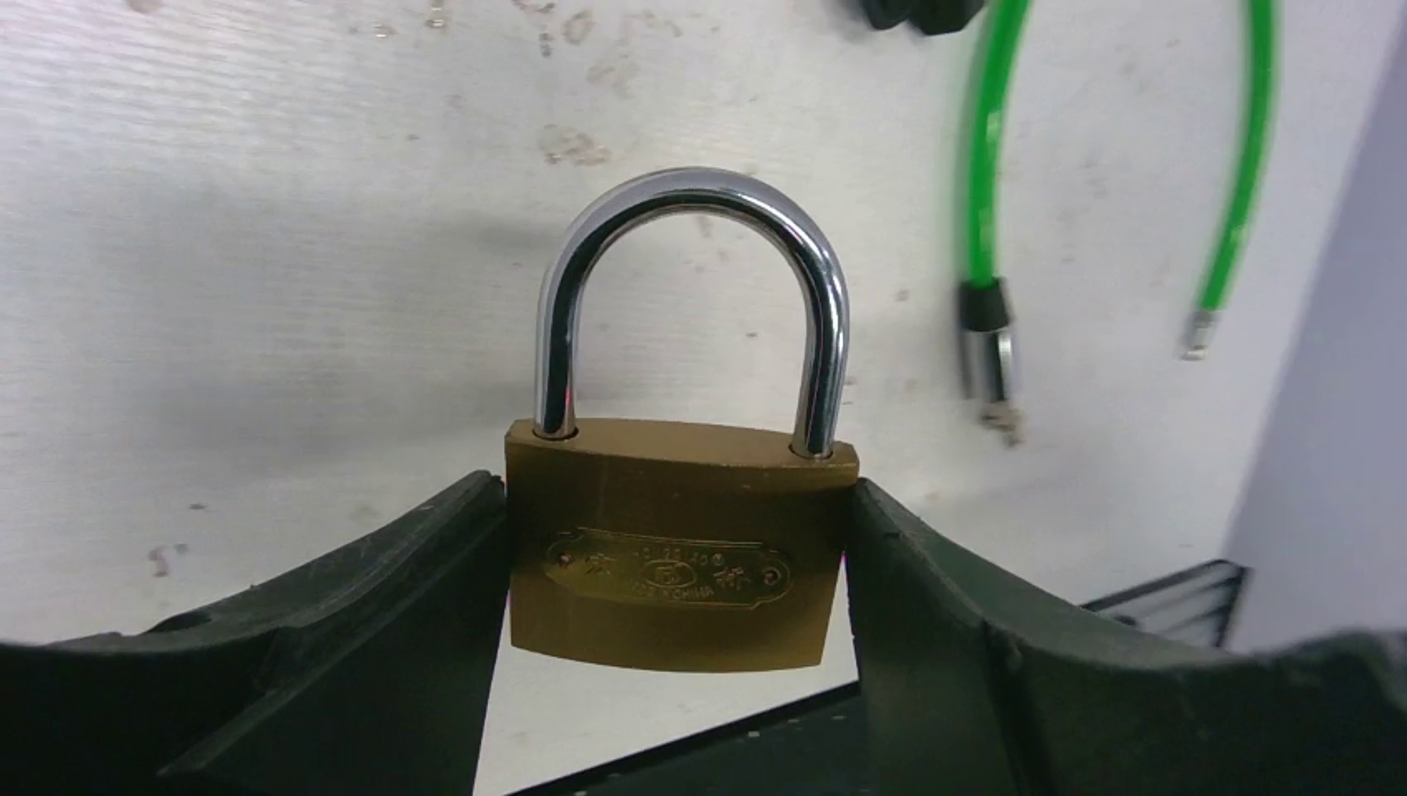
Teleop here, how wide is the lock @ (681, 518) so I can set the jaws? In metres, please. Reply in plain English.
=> Side to side, the width of the lock @ (681, 518) is about 0.055 metres.
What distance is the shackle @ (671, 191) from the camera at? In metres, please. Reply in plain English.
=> The shackle @ (671, 191) sits 0.119 metres from the camera.
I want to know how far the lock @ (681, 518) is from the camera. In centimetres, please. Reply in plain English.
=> The z-distance from the camera to the lock @ (681, 518) is 13.1 centimetres.
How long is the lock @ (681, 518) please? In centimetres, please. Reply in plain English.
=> The longest side of the lock @ (681, 518) is approximately 9.6 centimetres.
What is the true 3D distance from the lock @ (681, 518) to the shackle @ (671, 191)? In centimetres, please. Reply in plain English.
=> The segment joining the lock @ (681, 518) and the shackle @ (671, 191) has a length of 5.7 centimetres.
